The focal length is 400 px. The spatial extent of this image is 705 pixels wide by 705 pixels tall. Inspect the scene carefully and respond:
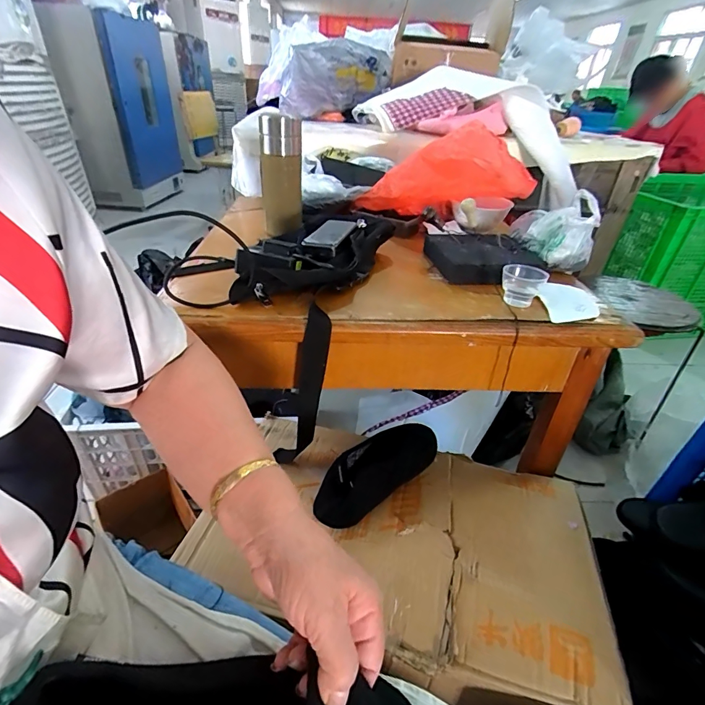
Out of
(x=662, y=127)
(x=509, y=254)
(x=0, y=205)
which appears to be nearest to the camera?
(x=0, y=205)

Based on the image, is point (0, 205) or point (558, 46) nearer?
point (0, 205)

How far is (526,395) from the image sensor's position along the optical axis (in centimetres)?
100.4

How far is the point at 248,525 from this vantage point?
28.3 cm

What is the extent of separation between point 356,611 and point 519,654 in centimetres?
32.1

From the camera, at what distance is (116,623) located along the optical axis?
1.018ft

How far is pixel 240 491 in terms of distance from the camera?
0.296 metres

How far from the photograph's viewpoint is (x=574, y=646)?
1.492 feet

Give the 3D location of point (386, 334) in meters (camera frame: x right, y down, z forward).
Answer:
(0.041, -0.022, 0.491)

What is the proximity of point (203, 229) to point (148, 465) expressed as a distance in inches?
68.21

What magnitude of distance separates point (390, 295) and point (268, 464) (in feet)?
1.021

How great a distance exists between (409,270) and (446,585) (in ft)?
1.441

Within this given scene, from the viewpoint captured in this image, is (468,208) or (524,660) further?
(468,208)

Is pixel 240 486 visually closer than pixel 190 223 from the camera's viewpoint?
Yes

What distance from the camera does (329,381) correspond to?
21.54 inches

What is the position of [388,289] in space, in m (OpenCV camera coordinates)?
(0.050, -0.089, 0.565)

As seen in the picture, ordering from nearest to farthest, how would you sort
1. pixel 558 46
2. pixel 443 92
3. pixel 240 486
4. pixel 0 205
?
pixel 0 205 < pixel 240 486 < pixel 443 92 < pixel 558 46

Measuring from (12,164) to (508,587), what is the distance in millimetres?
604

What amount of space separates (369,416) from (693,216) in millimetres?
1312

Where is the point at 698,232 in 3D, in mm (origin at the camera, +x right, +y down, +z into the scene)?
(1221, -422, 1411)

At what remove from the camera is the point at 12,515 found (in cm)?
19.0

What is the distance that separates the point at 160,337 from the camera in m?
0.315

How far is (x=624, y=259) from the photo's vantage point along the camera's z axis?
1642 mm
